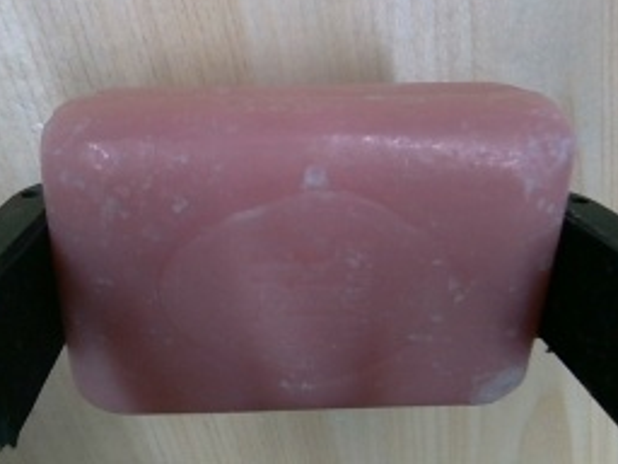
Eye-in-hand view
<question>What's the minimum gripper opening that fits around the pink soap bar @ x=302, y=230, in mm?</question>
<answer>51</answer>
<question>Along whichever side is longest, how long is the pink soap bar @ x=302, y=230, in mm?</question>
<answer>74</answer>
